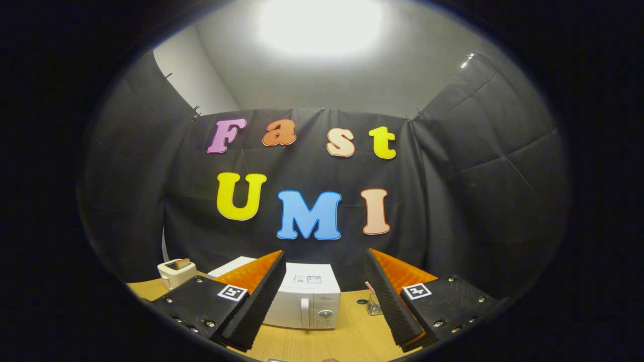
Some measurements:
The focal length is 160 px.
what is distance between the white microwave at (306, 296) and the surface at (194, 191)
959 millimeters
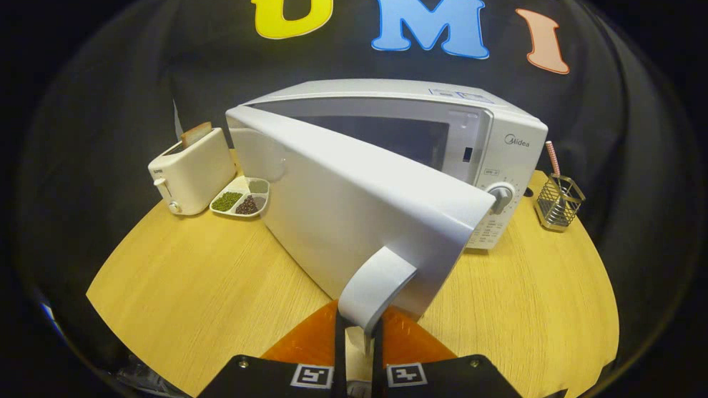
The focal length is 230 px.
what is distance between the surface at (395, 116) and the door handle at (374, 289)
220 millimeters
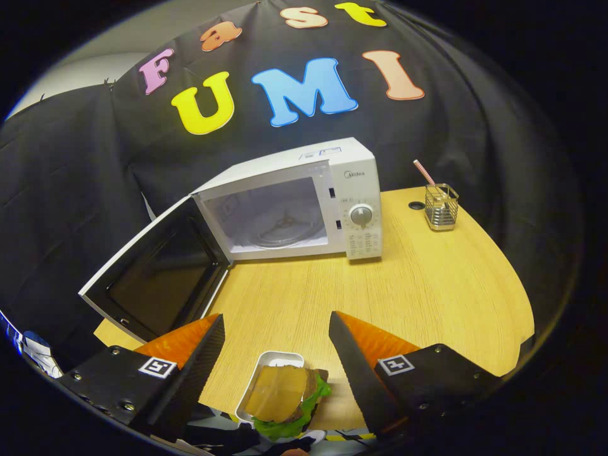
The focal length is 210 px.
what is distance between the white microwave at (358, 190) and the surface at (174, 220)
341 millimeters
